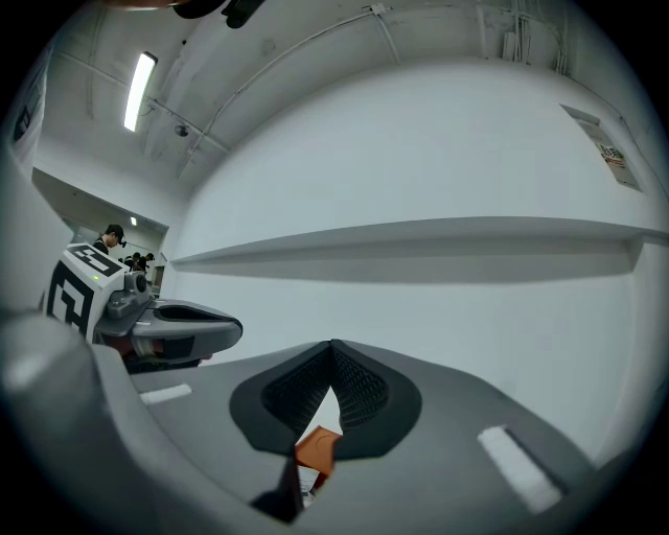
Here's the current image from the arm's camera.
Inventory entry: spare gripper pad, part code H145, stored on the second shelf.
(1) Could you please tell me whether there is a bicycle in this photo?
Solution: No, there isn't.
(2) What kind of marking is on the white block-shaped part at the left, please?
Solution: It has bold black-and-white square markers, like fiducial tags.
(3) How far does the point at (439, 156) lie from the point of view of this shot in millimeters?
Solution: 359 mm
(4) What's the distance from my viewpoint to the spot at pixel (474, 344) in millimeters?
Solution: 340 mm
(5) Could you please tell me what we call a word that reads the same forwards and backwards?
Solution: A word that reads the same forwards and backwards is called a palindrome.
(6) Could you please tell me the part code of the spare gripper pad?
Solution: The part code of the spare gripper pad is H145.
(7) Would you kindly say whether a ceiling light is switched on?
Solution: Yes, it is on.
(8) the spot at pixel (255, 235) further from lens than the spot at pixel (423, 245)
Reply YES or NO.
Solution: YES
